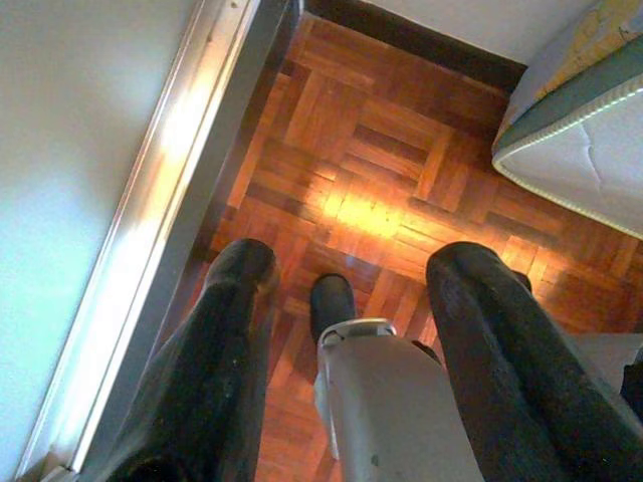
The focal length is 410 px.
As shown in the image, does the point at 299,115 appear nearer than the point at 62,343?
No

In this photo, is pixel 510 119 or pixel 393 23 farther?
pixel 393 23

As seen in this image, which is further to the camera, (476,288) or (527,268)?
(527,268)

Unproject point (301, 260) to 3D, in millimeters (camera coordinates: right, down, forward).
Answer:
(-35, 24, 660)

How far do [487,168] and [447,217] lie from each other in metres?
0.104

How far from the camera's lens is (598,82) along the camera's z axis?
0.349 metres

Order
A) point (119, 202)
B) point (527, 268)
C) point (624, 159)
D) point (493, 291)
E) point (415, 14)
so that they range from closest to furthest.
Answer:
point (493, 291), point (624, 159), point (119, 202), point (415, 14), point (527, 268)

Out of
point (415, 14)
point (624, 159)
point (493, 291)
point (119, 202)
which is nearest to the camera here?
point (493, 291)

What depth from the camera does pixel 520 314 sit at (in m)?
0.070

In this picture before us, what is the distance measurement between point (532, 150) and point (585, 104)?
0.137 metres

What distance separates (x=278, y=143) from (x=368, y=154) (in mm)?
145

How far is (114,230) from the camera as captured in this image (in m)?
0.498

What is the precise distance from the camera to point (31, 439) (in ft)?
1.653

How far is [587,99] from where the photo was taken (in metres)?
0.362

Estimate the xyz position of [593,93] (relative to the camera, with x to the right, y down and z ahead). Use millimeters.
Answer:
(239, -135, 355)

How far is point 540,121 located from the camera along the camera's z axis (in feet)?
1.469

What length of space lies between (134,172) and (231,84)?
0.165m

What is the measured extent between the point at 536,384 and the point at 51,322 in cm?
54.0

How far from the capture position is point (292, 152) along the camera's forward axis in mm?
655

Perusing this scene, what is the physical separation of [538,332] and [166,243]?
521 mm

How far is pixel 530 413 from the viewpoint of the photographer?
0.060 meters

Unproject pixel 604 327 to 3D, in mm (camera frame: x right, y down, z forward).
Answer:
(470, 136, 675)

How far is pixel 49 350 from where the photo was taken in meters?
0.488
